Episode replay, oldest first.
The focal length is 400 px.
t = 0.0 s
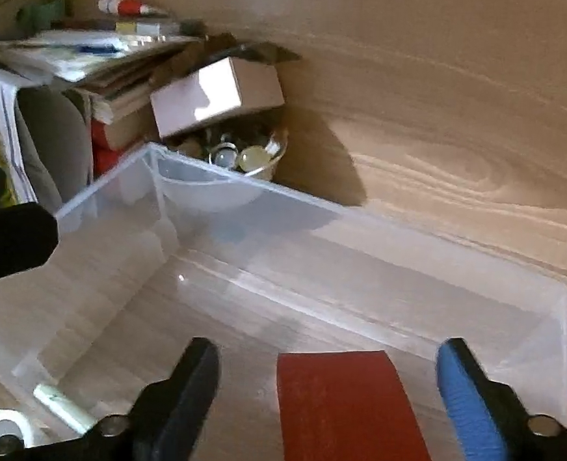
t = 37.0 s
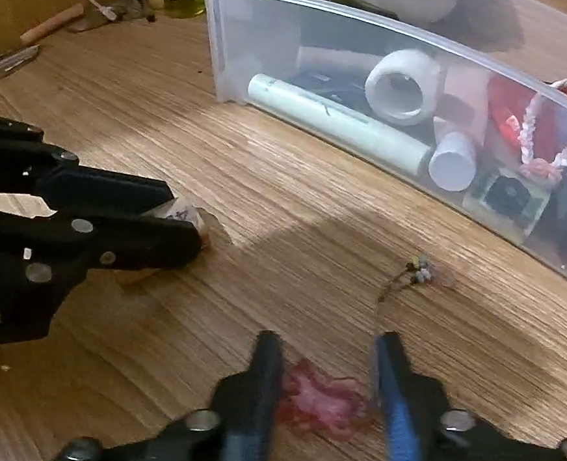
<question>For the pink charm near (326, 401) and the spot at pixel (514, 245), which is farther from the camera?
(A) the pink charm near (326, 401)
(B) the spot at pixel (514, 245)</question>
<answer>(B)</answer>
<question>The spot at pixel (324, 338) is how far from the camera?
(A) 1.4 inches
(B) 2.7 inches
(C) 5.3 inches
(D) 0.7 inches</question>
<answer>(C)</answer>
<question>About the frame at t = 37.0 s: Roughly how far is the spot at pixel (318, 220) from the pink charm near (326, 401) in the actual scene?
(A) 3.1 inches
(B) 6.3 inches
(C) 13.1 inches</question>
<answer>(A)</answer>
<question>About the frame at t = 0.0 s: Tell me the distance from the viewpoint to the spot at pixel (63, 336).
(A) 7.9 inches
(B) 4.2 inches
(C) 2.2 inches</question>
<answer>(A)</answer>
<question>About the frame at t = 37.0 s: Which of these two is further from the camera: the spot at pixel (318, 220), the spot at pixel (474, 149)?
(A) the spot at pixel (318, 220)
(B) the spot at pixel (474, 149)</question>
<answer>(A)</answer>
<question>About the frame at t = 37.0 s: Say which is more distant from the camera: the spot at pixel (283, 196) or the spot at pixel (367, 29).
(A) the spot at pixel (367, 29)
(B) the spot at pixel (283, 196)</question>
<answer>(B)</answer>
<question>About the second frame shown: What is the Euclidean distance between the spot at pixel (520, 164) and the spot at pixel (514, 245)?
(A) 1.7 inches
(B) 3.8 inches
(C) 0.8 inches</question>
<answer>(A)</answer>
